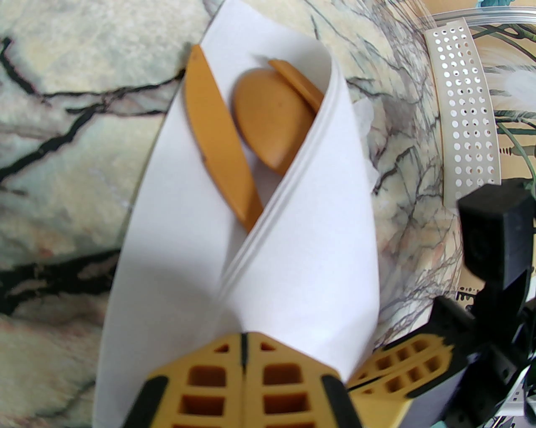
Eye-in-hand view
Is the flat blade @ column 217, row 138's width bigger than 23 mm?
No.

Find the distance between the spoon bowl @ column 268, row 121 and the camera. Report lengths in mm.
The camera is 82 mm from the spoon bowl @ column 268, row 121.

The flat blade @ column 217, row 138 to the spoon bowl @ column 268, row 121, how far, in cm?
Looks like 1.7 cm.

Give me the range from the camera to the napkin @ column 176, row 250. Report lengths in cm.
Close to 7.7 cm.

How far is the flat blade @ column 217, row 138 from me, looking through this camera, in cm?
Somewhere near 7.8 cm.

